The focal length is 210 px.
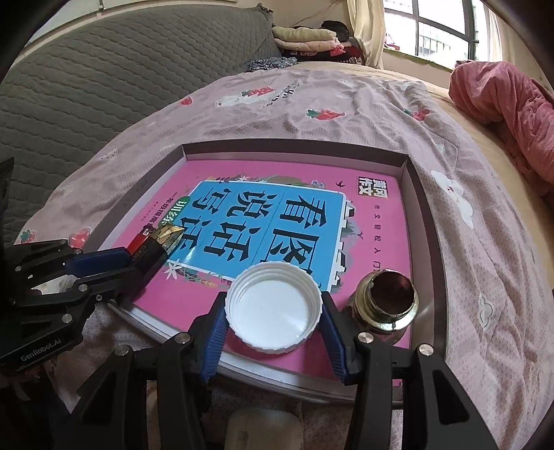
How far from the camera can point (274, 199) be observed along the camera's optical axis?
199 millimetres

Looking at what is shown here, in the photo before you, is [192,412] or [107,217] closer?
[192,412]

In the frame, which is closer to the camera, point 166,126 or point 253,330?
point 253,330

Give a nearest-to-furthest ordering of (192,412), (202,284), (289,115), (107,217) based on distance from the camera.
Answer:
1. (192,412)
2. (202,284)
3. (107,217)
4. (289,115)

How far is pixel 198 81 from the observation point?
2.380ft

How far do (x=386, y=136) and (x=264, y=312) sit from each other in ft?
1.060

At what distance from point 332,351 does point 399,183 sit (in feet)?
0.642

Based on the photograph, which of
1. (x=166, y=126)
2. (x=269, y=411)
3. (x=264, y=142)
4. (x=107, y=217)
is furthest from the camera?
(x=166, y=126)

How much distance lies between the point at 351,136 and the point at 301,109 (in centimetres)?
14.3

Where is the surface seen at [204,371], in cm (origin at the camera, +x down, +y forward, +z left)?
(4.8, 6.5, 2.6)

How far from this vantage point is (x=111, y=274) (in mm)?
114

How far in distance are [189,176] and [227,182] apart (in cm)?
6.7

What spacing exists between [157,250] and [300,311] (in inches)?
4.81

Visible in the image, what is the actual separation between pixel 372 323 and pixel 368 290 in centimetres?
1.6

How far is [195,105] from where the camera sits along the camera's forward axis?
492 mm

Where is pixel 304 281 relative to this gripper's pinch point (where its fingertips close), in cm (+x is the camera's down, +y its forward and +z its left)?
(-1.5, -1.4, -1.5)

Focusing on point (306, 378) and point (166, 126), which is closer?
point (306, 378)

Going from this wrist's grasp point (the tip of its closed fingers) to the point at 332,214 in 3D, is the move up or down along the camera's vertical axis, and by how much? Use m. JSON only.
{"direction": "up", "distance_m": 0.060}

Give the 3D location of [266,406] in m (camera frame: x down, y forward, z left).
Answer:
(0.097, 0.098, 0.005)

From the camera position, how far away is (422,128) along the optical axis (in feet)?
0.958

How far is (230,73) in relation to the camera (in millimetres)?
869

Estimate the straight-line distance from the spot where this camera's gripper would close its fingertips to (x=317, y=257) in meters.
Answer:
0.045

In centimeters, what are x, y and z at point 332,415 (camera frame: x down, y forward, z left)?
(9.9, 8.8, -3.3)

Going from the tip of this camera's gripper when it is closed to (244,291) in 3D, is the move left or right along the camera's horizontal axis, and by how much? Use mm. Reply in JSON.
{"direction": "left", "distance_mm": 18}

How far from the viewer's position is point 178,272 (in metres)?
0.158

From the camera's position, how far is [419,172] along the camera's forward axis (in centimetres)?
20.1

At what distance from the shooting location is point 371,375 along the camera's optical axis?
54 mm
